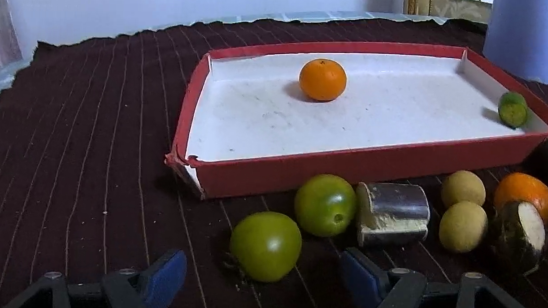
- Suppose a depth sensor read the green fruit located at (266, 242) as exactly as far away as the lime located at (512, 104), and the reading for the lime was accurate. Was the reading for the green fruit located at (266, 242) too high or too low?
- too high
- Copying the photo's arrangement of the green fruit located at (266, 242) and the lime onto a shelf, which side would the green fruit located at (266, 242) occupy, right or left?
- left
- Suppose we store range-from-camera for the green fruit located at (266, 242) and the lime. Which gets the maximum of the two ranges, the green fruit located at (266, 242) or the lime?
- the lime
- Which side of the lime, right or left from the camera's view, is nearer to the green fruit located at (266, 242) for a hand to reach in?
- left
